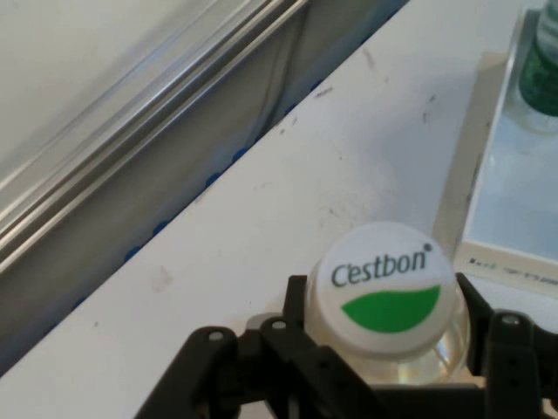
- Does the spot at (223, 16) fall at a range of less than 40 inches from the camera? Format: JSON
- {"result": true}
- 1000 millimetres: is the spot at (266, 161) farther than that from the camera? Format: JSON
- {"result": false}
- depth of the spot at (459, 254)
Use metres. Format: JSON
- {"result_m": 0.379}
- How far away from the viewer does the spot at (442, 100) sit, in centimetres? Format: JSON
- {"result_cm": 47.3}
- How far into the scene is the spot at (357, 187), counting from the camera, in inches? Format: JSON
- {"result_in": 18.2}
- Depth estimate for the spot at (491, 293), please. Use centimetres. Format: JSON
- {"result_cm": 41.2}
